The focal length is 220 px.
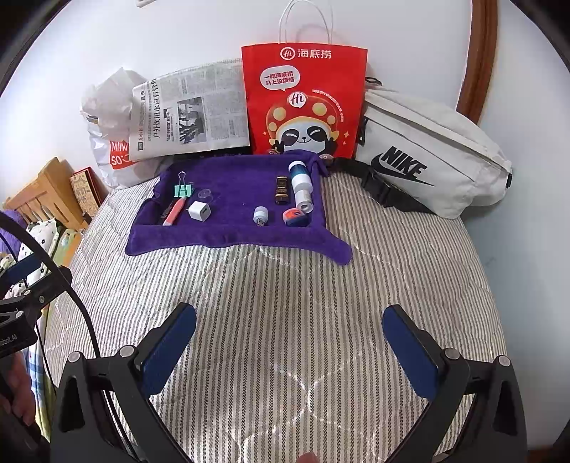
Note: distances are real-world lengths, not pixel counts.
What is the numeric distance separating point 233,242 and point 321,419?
0.28 metres

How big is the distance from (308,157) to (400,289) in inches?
12.02

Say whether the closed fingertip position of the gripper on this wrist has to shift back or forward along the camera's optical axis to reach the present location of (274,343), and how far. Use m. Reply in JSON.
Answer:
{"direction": "forward", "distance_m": 0.120}

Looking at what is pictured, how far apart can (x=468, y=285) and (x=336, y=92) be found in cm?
42.5

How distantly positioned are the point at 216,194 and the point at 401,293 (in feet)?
1.23

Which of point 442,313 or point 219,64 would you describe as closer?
point 442,313

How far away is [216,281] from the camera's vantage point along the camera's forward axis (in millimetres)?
305

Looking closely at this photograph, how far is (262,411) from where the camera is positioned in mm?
197

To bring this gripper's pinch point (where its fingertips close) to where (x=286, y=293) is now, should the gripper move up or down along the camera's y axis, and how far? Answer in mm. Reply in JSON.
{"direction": "down", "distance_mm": 34}

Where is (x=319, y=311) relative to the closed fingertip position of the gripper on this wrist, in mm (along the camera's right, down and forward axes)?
(38, 54, 146)

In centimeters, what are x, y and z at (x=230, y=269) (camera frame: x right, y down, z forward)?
(-8.8, 4.2, 31.7)

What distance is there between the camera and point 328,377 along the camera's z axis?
0.22 metres

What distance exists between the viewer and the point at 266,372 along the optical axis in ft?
0.75

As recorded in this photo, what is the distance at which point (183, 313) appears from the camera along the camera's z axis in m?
0.09

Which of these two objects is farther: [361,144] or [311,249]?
[361,144]

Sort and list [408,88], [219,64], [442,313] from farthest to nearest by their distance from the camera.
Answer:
[408,88] → [219,64] → [442,313]

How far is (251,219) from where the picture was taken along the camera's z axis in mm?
369

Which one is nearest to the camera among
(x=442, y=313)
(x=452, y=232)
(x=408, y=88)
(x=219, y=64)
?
(x=442, y=313)

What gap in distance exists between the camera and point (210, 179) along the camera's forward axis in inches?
17.46

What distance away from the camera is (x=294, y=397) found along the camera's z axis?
0.681 ft

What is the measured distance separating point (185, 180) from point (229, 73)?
0.25m

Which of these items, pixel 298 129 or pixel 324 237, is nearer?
pixel 324 237

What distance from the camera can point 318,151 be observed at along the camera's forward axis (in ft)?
1.46

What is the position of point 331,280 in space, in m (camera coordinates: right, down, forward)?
(0.059, 0.054, 0.302)

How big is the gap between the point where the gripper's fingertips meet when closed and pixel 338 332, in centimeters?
16.1

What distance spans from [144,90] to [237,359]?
549 mm

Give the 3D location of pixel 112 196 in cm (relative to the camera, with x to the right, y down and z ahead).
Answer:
(-49.0, -12.7, 45.3)
